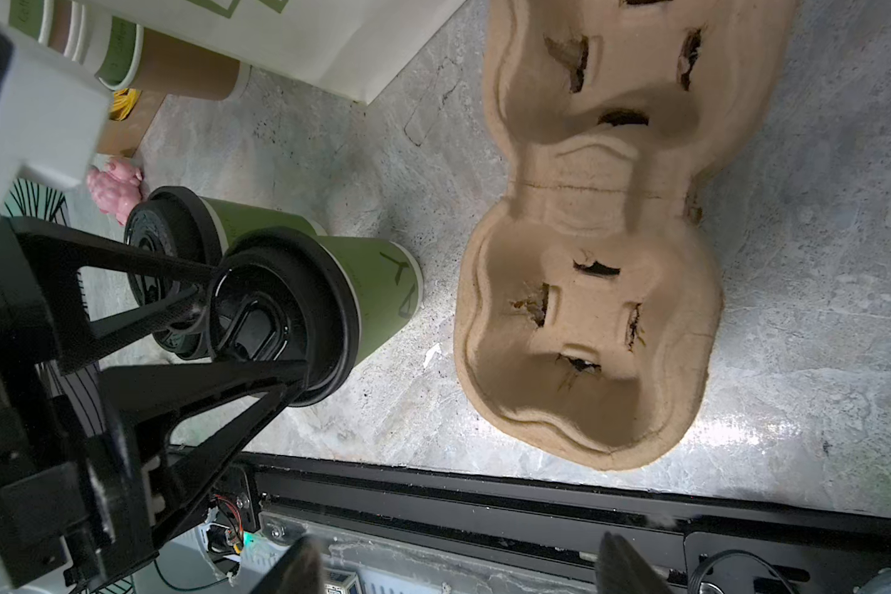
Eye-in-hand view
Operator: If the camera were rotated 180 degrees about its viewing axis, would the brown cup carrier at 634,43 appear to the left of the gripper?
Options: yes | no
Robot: yes
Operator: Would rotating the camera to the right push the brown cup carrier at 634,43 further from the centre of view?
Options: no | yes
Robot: no
